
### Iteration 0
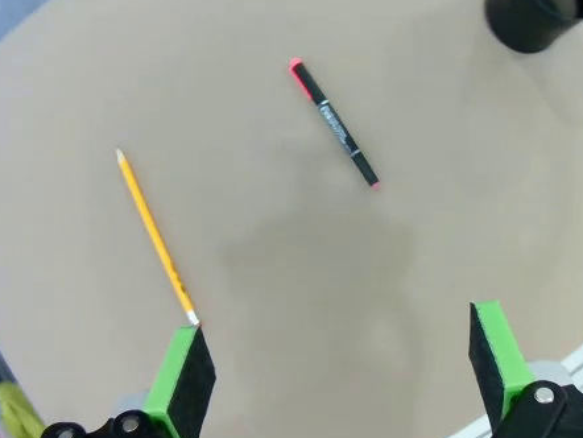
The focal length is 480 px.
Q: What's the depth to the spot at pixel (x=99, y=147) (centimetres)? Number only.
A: 43.9

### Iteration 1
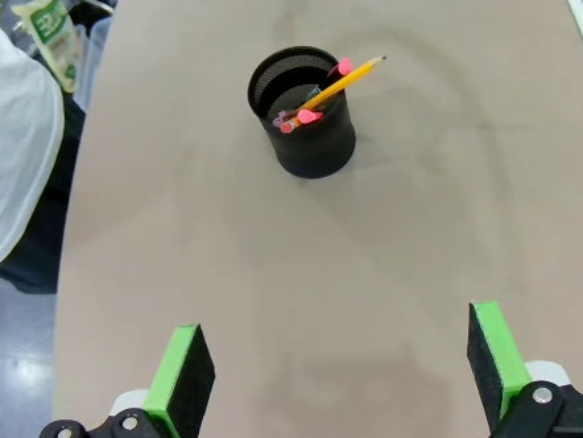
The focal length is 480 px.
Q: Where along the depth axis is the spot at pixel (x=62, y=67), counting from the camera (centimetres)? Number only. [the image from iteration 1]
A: 158.2
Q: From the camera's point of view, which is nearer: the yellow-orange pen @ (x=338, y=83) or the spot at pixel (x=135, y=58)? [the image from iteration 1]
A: yellow-orange pen @ (x=338, y=83)
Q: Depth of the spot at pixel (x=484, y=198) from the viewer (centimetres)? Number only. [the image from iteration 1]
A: 42.0
